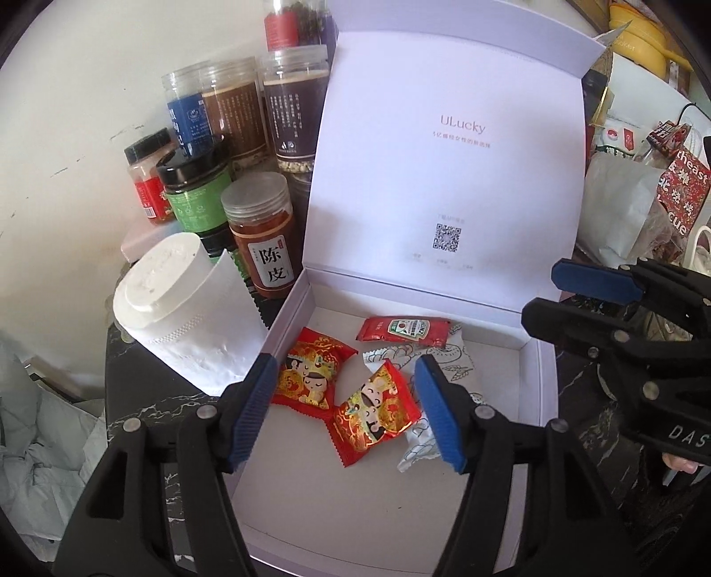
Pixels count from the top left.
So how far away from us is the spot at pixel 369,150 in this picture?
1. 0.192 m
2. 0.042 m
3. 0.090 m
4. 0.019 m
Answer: 1
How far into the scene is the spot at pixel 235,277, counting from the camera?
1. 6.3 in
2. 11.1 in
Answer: 1
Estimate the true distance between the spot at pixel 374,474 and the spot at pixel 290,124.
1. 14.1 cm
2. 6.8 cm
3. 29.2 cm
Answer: 3
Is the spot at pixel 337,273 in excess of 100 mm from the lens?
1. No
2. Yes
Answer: 2
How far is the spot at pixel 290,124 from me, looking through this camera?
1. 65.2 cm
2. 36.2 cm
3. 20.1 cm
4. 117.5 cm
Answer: 3
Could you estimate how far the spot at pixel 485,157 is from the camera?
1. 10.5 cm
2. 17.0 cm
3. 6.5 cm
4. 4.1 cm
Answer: 2
